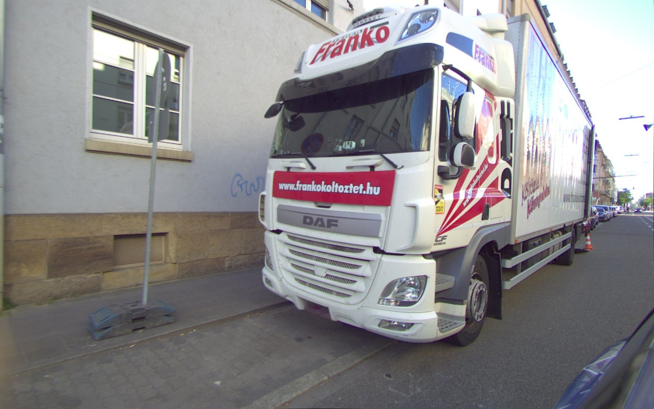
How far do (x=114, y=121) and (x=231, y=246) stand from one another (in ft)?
9.09

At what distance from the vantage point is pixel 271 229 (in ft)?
13.7

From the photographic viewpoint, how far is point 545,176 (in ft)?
17.9

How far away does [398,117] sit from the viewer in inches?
122

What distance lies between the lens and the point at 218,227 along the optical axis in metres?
6.17

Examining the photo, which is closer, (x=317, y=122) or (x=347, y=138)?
(x=347, y=138)

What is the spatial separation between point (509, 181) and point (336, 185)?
2384mm

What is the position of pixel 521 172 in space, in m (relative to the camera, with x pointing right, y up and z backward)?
(2.58, 0.35, -4.39)

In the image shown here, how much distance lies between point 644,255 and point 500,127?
1034cm

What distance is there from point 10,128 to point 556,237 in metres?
9.23

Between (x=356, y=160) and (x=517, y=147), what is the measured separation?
250 cm

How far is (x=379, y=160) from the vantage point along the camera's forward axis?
3.11m

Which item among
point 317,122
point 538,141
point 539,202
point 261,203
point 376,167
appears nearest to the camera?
point 376,167

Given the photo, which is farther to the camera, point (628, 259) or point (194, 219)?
point (628, 259)

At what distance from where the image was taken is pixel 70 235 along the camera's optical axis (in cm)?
460

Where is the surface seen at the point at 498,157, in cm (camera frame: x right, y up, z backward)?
(215, 51, -414)

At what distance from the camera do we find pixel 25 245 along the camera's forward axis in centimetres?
424

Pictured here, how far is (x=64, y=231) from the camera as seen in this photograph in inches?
179

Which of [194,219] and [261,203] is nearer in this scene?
[261,203]

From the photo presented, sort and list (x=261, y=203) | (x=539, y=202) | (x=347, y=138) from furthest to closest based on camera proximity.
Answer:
(x=539, y=202)
(x=261, y=203)
(x=347, y=138)

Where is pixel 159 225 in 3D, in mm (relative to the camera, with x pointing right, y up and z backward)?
(-2618, -390, -5442)

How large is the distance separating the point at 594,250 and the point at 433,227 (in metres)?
12.3

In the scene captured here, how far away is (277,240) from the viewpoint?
13.4 ft
